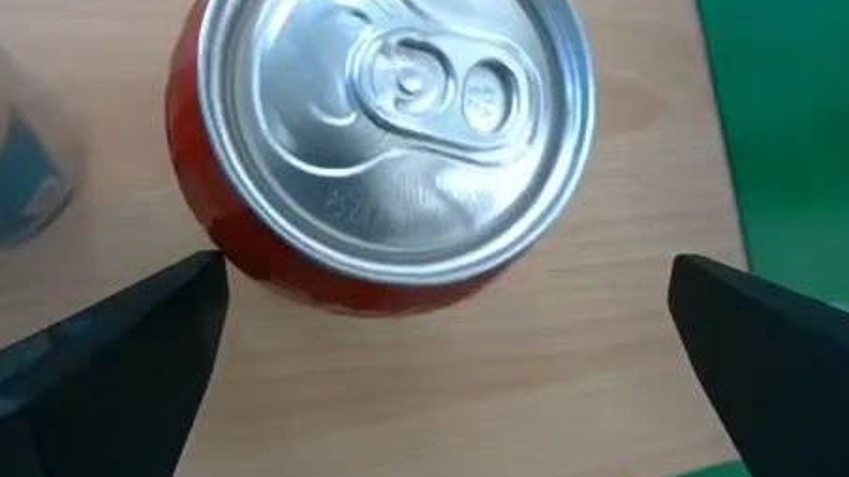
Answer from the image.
1. which way in the cam pic up or down so the jaws face the upright red cola can near (391, 102)
1. down 2. up
2
2. need to line the fingers up with the upright red cola can near (391, 102), which way, left or right?
1. right 2. left
2
3. Tell me the distance between the camera and the upright red cola can near (391, 102).
1. 12.0 cm 2. 7.9 cm 3. 18.2 cm 4. 27.7 cm
2
